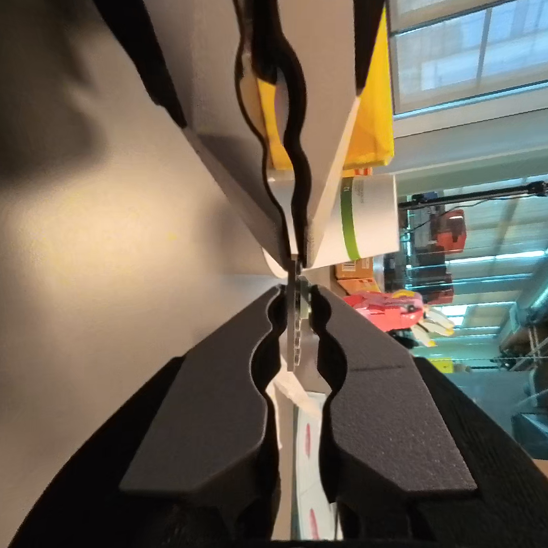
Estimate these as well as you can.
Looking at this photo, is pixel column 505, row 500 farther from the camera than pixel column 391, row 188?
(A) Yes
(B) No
B
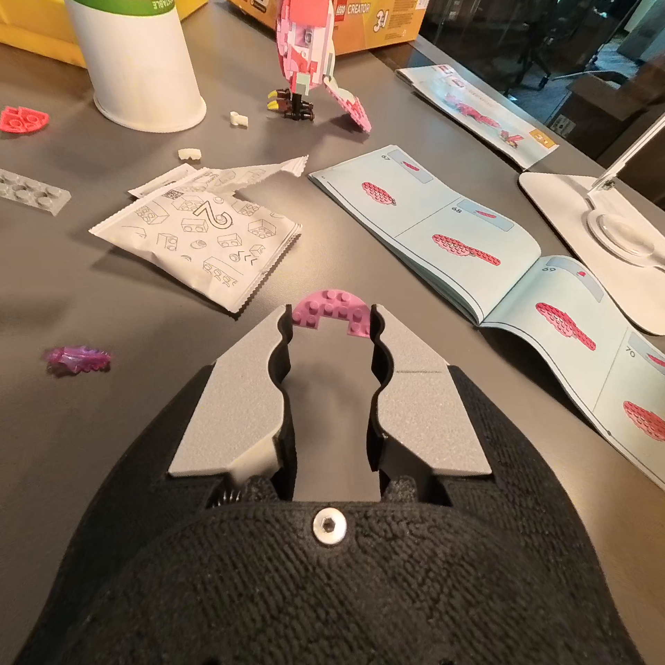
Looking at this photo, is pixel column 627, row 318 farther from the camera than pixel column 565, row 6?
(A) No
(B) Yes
A
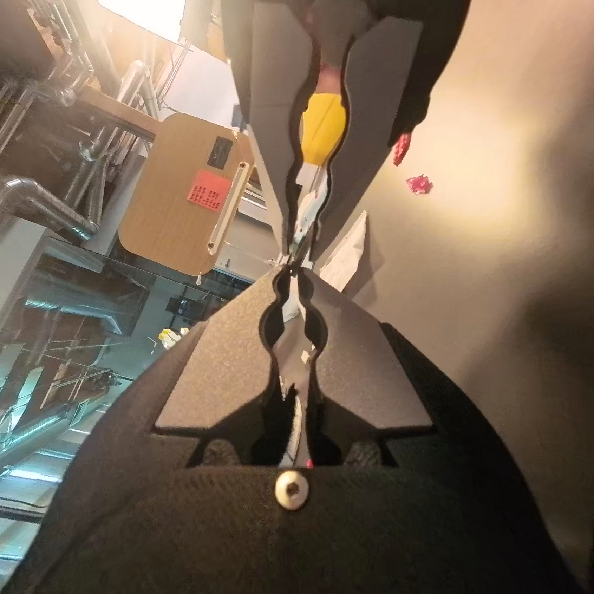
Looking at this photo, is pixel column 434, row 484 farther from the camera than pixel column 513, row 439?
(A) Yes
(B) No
B
